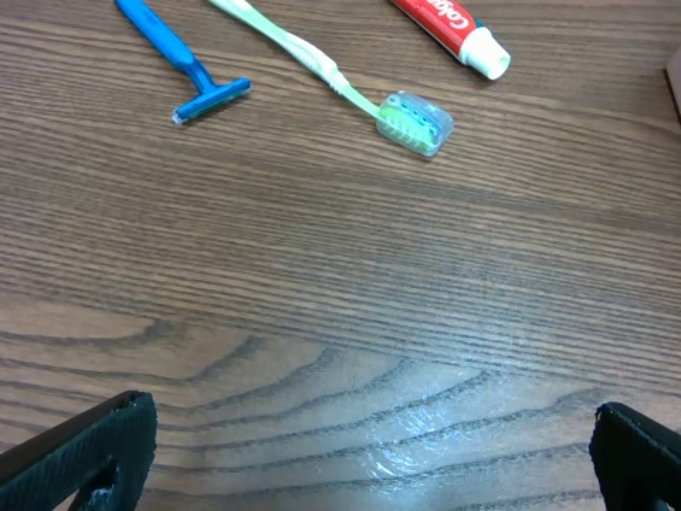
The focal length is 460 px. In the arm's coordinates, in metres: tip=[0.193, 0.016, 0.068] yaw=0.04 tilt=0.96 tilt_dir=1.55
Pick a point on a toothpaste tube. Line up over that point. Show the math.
Toothpaste tube: at (485, 58)
Spot straight below the gripper: (346, 458)
Error right in the image: about 0.069 m
Error up in the image: about 0.203 m
Image right, in the arm's axes = (cos(yaw), sin(yaw)) = (cos(0.04), sin(0.04)) = (0.999, 0.040)
Image up, in the arm's axes = (-sin(yaw), cos(yaw)) = (-0.040, 0.999)
Move = error right * image right + error up * image up = 0.069 * (0.999, 0.040) + 0.203 * (-0.040, 0.999) = (0.061, 0.206) m
Target = tip + move = (0.193, 0.016) + (0.061, 0.206) = (0.254, 0.222) m
Distance to move = sqrt(0.061^2 + 0.206^2) = 0.215 m
Lined up to begin with (within 0.02 m)? 0.215 >= 0.02, so no
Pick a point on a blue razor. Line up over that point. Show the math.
Blue razor: at (214, 94)
Spot straight below the gripper: (346, 458)
Error right in the image: about -0.072 m
Error up in the image: about 0.164 m
Image right, in the arm's axes = (cos(yaw), sin(yaw)) = (cos(0.04), sin(0.04)) = (0.999, 0.040)
Image up, in the arm's axes = (-sin(yaw), cos(yaw)) = (-0.040, 0.999)
Move = error right * image right + error up * image up = -0.072 * (0.999, 0.040) + 0.164 * (-0.040, 0.999) = (-0.078, 0.161) m
Target = tip + move = (0.193, 0.016) + (-0.078, 0.161) = (0.115, 0.177) m
Distance to move = sqrt((-0.078)^2 + 0.161^2) = 0.179 m
Lined up to begin with (within 0.02 m)? 0.179 >= 0.02, so no
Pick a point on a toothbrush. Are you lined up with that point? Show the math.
Toothbrush: at (413, 121)
Spot straight below the gripper: (346, 458)
Error right in the image: about 0.027 m
Error up in the image: about 0.153 m
Image right, in the arm's axes = (cos(yaw), sin(yaw)) = (cos(0.04), sin(0.04)) = (0.999, 0.040)
Image up, in the arm's axes = (-sin(yaw), cos(yaw)) = (-0.040, 0.999)
Move = error right * image right + error up * image up = 0.027 * (0.999, 0.040) + 0.153 * (-0.040, 0.999) = (0.021, 0.154) m
Target = tip + move = (0.193, 0.016) + (0.021, 0.154) = (0.214, 0.170) m
Distance to move = sqrt(0.021^2 + 0.154^2) = 0.155 m
Lined up (within 0.02 m)? 0.155 >= 0.02, so no
